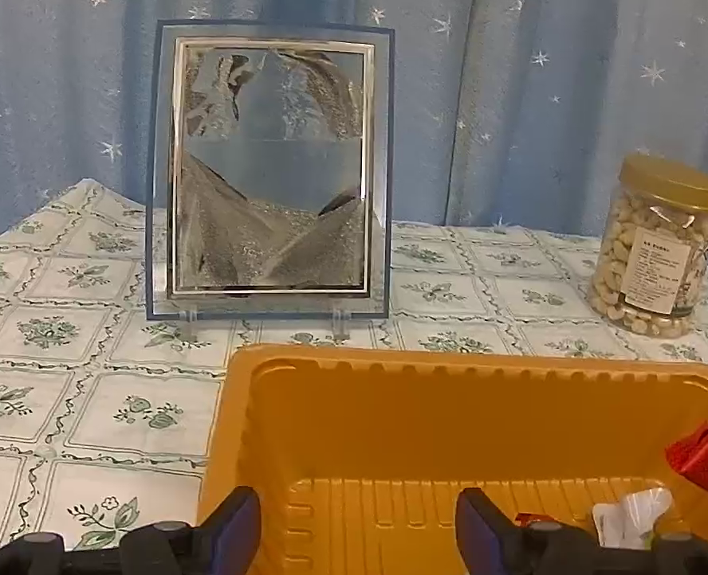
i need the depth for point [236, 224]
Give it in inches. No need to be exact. About 16 in
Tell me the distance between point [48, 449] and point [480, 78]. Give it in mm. About 567 mm
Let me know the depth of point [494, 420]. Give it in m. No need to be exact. About 0.29 m
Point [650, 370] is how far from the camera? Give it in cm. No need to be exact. About 29 cm
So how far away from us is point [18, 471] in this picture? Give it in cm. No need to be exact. About 27 cm
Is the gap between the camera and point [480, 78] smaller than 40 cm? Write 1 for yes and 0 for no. 0
